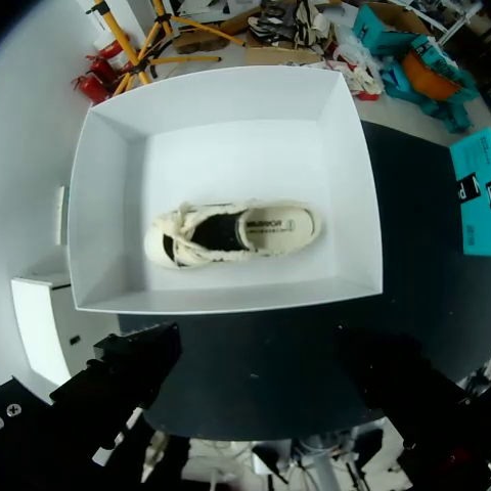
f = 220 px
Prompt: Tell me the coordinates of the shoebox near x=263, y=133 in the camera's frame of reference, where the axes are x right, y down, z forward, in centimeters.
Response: (1.1, -20.6, 33.9)

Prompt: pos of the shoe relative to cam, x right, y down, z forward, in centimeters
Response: (-8.6, -2.1, 28.4)

